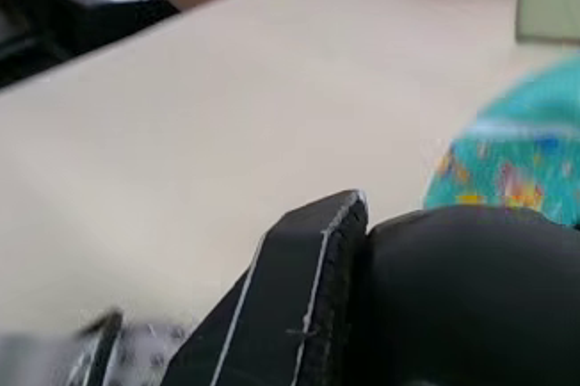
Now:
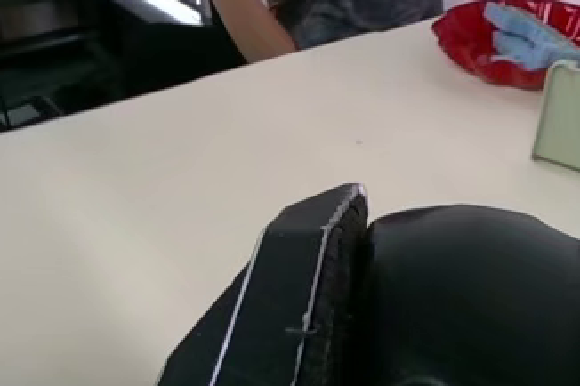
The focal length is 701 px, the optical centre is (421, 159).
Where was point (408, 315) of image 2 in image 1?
on the gripper
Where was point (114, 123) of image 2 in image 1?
[72, 86]
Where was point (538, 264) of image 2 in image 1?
on the gripper
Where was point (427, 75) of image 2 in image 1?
out of view
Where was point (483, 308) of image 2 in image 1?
on the gripper
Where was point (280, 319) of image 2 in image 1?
on the gripper
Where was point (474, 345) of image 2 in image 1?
on the gripper
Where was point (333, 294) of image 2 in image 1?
on the gripper
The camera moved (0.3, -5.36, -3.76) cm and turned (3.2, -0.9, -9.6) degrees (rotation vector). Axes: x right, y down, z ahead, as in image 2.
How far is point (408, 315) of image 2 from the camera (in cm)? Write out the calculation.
Same point in image 1: it moves with the camera, so can't triangulate
Depth by eye ≈ 7.4 cm
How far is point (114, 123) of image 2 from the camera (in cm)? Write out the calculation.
Same point in image 1: (72, 86)
Lens distortion: small
With the camera's turn undone = (72, 86) rotated by (-3.2, 0.9, 9.6) degrees = (101, 70)
Disparity in y = 70 − 123 = -53 px
Pixels from centre = 70 − 159 = -89 px
Depth = (focal length × move down − pixels from centre × move ahead) ÷ disparity = (701 × (-5.36) − (-89) × (-3.76)) ÷ (-53) = (-3757.36 − 334.64) ÷ (-53) = -4092 ÷ (-53) = 77.2 cm
